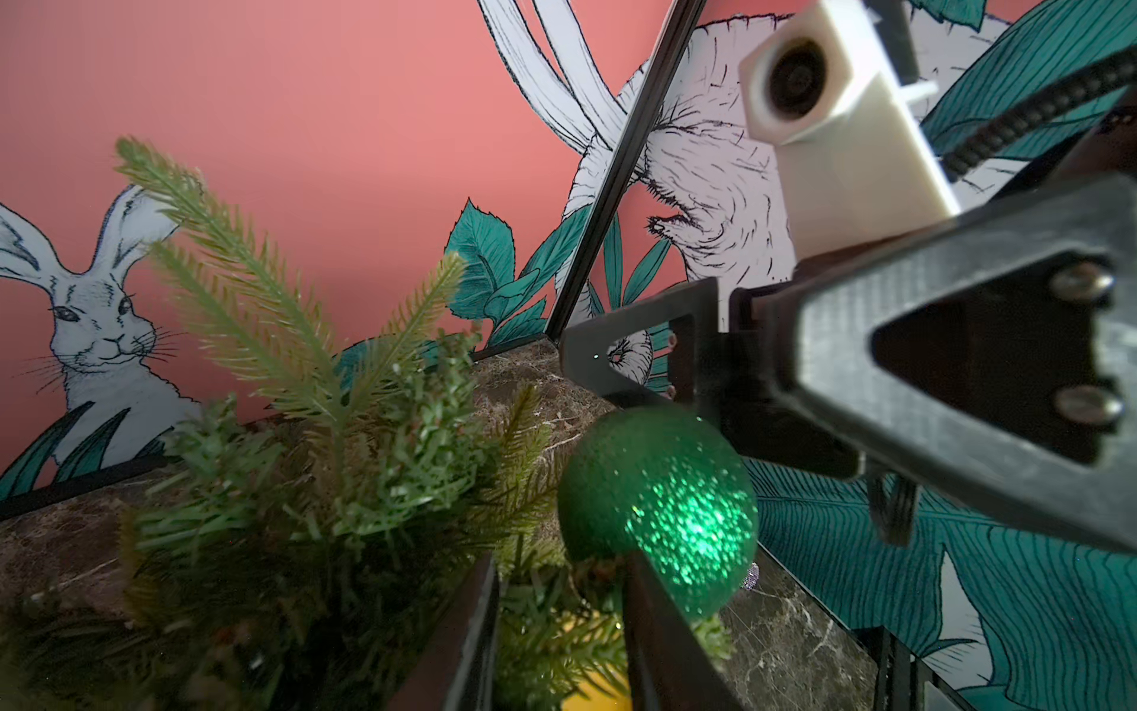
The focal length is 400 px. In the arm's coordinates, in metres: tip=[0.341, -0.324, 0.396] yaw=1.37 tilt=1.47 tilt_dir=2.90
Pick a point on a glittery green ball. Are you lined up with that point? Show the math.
Glittery green ball: at (657, 490)
Spot straight below the gripper: (559, 570)
Error right in the image ≈ 0.018 m
Error up in the image ≈ 0.011 m
Image right, in the arm's axes = (cos(yaw), sin(yaw)) = (cos(1.37), sin(1.37)) = (0.199, 0.980)
Image up, in the arm's axes = (-sin(yaw), cos(yaw)) = (-0.980, 0.199)
Move = error right · image right + error up · image up = 0.018 · (0.199, 0.980) + 0.011 · (-0.980, 0.199) = (-0.007, 0.020) m
Goal = tip + move = (0.341, -0.324) + (-0.007, 0.020) = (0.334, -0.304) m
Distance to move = √((-0.007)² + 0.020²) = 0.021 m
Lined up (within 0.02 m)? 0.021 ≥ 0.02, so no
